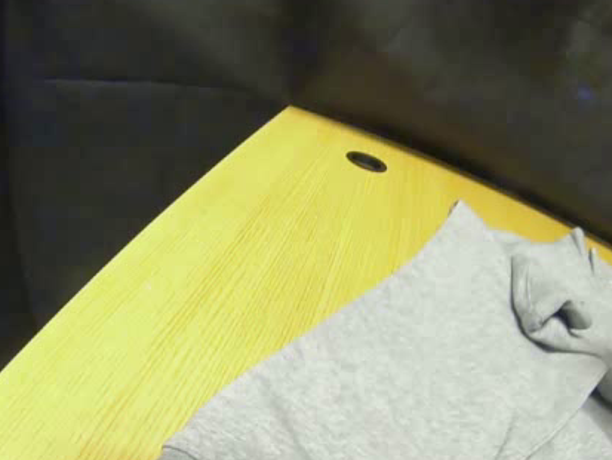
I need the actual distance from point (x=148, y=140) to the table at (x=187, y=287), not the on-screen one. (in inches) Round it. 16 in
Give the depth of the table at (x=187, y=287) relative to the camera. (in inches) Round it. 11 in
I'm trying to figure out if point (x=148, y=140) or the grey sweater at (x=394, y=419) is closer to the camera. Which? the grey sweater at (x=394, y=419)
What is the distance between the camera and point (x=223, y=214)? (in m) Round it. 0.38 m
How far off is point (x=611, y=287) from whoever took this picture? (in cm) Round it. 51 cm
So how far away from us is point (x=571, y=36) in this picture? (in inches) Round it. 20 in
